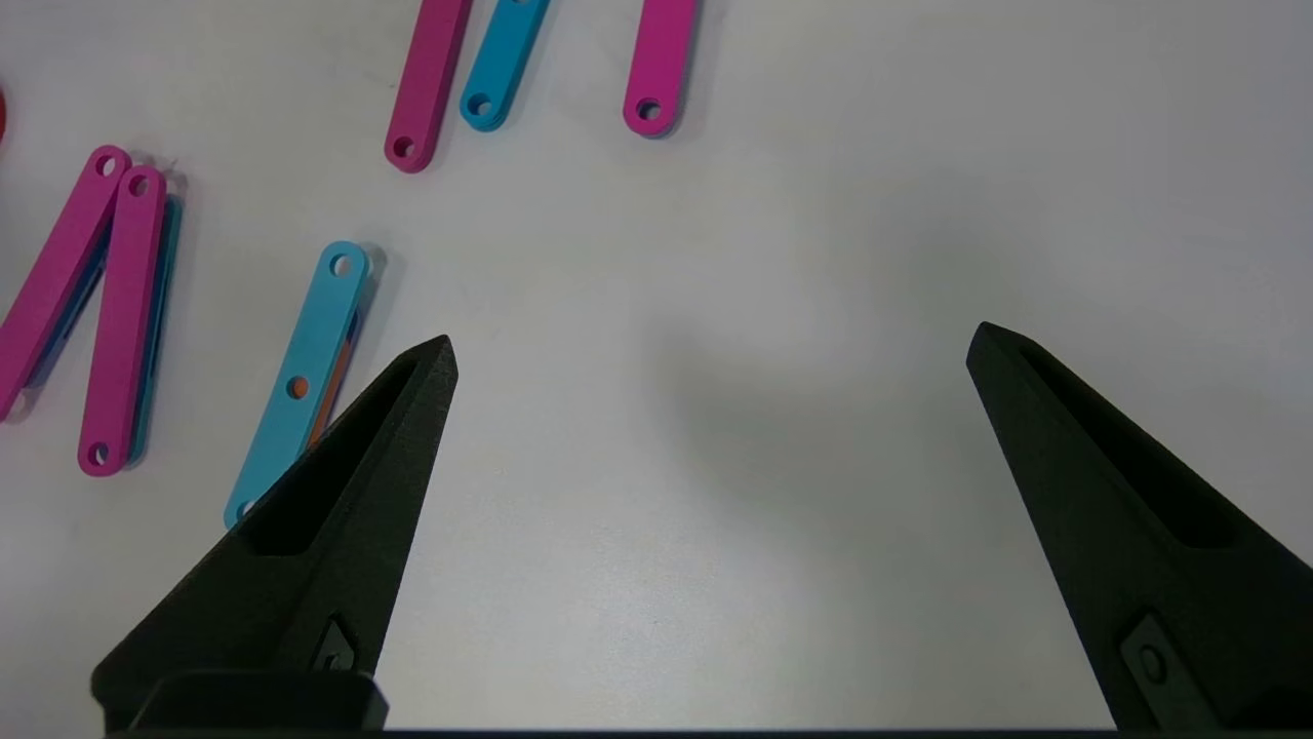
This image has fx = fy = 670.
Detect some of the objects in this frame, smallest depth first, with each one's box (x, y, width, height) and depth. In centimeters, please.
- magenta plastic strip: [624, 0, 75, 138], 25.2 cm
- blue plastic strip: [224, 241, 145, 288], 25.7 cm
- blue plastic strip: [461, 0, 88, 131], 26.4 cm
- magenta plastic strip: [385, 0, 86, 173], 26.8 cm
- magenta plastic strip: [78, 166, 89, 310], 27.0 cm
- magenta plastic strip: [0, 146, 131, 272], 27.6 cm
- blue plastic strip: [26, 226, 86, 162], 28.3 cm
- blue plastic strip: [128, 195, 55, 270], 28.7 cm

